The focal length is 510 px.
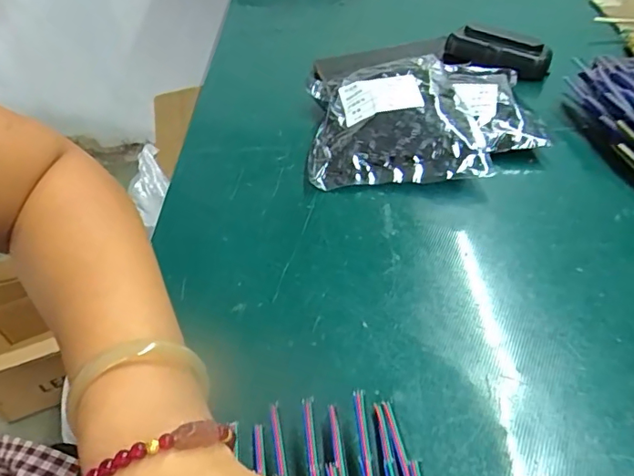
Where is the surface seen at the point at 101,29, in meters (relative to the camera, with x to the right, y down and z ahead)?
(-0.619, -0.598, 1.464)

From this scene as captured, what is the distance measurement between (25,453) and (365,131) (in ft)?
1.162

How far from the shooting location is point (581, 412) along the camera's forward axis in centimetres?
26.5

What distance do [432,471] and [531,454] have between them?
50 mm

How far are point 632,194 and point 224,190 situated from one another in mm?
319

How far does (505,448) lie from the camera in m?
0.253

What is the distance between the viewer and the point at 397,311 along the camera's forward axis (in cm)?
32.4

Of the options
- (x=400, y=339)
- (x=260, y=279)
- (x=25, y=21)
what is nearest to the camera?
(x=400, y=339)

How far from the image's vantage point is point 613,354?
28.8 cm

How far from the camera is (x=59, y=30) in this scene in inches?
57.99

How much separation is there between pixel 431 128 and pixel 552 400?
0.236 metres

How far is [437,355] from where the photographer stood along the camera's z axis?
296 millimetres

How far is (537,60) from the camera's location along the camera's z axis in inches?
20.27

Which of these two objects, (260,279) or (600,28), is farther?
(600,28)

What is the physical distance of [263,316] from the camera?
326 millimetres

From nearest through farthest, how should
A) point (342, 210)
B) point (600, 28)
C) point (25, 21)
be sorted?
point (342, 210) < point (600, 28) < point (25, 21)

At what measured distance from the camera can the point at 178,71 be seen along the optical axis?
1482 mm

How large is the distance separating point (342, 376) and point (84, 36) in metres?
1.529

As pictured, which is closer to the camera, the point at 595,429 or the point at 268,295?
the point at 595,429

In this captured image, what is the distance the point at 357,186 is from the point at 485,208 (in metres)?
0.101

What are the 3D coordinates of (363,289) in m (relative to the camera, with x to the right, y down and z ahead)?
(0.031, 0.034, 0.338)

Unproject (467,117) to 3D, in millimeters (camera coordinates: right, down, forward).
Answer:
(128, -103, 433)

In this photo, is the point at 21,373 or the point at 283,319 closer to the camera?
the point at 283,319
